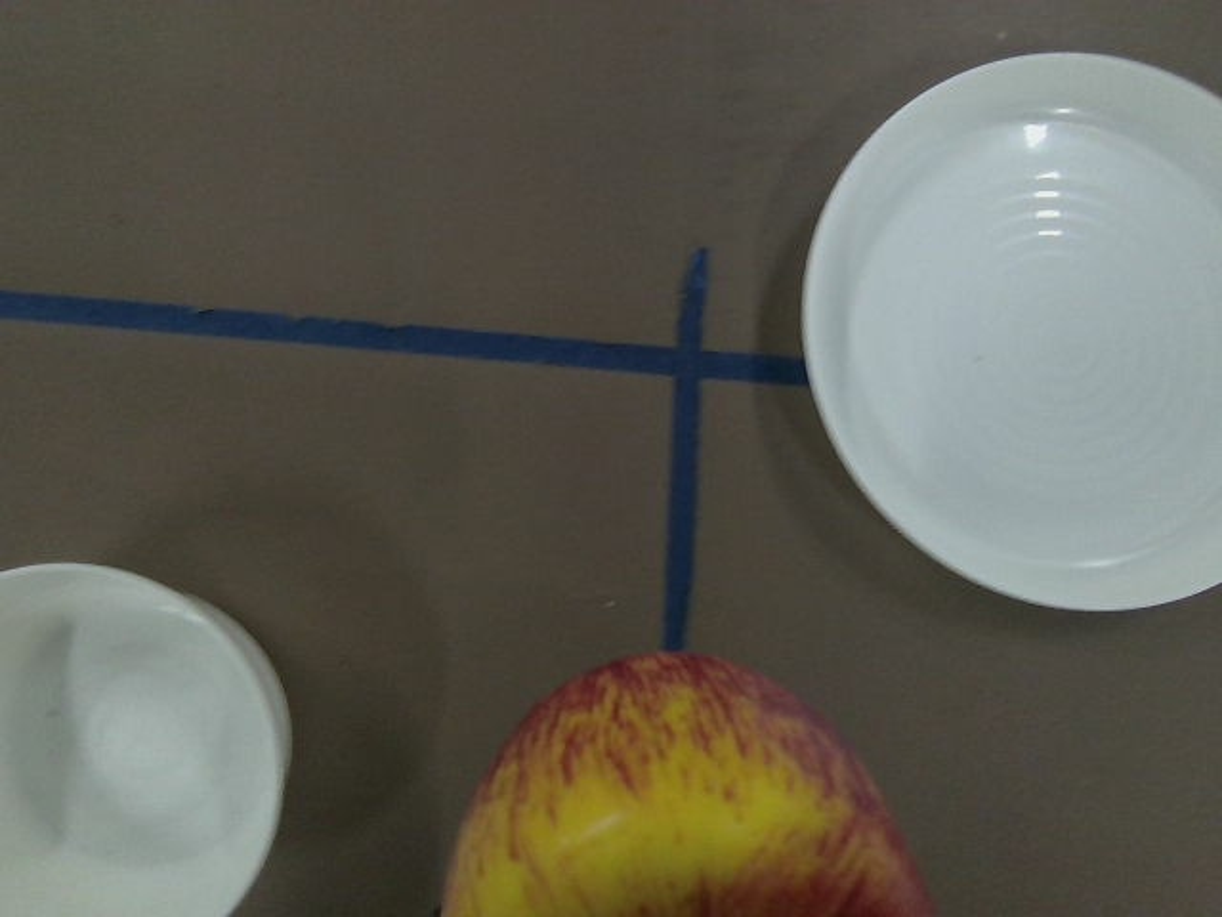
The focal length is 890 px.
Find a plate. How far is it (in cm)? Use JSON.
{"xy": [1012, 297], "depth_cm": 30.7}
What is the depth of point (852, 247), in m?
0.301
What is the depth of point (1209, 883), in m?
0.303
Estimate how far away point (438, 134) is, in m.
0.308
